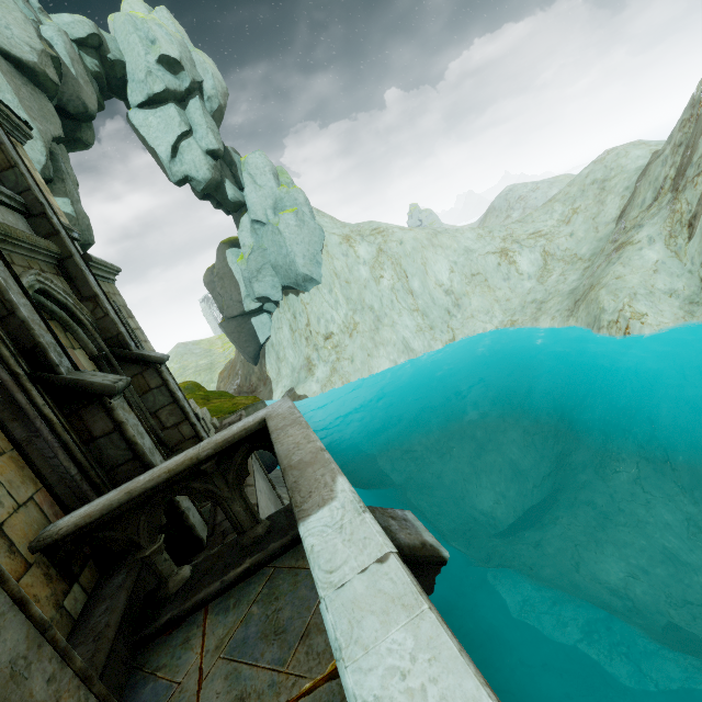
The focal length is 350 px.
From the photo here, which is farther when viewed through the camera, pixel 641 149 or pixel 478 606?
pixel 641 149

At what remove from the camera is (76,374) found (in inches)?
175

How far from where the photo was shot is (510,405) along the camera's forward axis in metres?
21.9

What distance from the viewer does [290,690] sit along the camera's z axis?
256 cm

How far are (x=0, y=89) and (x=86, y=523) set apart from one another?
18139 mm

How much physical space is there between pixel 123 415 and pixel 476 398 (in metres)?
22.3

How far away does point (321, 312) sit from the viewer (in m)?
29.2

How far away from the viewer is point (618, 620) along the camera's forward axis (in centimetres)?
988

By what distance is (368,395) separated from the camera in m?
26.3

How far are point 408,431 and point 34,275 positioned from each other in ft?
71.9

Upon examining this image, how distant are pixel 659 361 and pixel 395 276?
667 inches

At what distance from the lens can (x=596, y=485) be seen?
15.8 m

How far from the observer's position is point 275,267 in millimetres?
29562

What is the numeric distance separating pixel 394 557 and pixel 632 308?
19539mm

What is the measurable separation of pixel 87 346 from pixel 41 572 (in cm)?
452

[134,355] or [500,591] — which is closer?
[134,355]

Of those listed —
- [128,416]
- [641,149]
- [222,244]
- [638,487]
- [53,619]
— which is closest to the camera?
[53,619]

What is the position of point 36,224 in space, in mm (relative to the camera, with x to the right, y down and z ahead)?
(-5893, -2376, 6582)

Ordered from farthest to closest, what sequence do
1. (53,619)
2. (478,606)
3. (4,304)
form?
(478,606) → (4,304) → (53,619)

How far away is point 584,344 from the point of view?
18.5 m

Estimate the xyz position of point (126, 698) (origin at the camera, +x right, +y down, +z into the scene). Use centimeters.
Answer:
(-197, 306, 309)

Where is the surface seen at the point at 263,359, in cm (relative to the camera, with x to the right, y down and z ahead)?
(-843, 80, 3394)

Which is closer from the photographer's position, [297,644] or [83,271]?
[297,644]
